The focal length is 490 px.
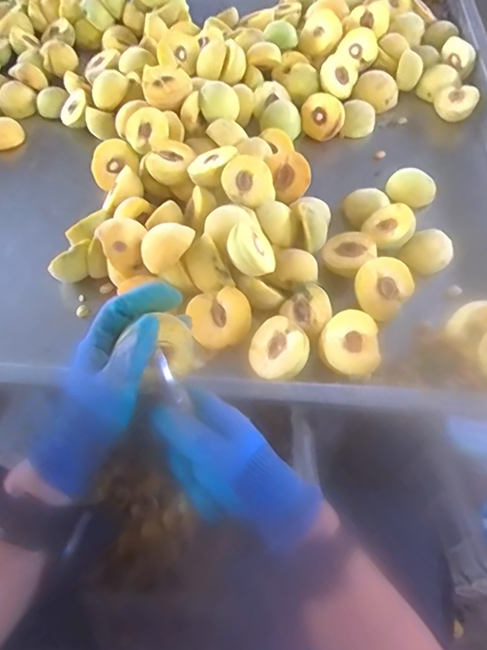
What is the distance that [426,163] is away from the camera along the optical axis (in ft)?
2.502

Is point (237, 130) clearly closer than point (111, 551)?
No

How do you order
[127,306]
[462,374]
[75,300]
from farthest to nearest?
[75,300]
[462,374]
[127,306]

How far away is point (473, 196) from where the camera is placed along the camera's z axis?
71.7 cm

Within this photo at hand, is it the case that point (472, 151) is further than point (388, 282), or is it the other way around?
point (472, 151)

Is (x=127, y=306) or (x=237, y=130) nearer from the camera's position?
(x=127, y=306)

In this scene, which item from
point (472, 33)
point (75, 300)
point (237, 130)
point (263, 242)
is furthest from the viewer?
point (472, 33)

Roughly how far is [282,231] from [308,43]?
455mm

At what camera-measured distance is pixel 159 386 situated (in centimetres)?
40.8

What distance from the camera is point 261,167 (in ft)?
2.052

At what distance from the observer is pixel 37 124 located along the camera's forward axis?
2.880 ft

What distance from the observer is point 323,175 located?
0.770 meters

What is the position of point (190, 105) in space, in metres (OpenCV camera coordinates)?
(-0.081, -0.334, 0.740)

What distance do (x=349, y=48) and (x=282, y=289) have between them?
50.2cm

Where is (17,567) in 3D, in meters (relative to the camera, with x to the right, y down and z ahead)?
(-0.180, 0.192, 0.387)

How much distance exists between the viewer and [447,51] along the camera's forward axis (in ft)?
2.786

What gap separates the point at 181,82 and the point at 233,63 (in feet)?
0.353

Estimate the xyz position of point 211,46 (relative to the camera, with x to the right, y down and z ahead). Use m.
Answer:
(-0.052, -0.455, 0.798)

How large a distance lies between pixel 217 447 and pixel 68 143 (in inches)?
24.41

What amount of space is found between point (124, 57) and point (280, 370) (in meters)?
0.672

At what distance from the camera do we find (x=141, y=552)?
0.632 m

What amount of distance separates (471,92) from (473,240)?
0.943ft

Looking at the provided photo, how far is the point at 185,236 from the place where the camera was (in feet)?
1.851
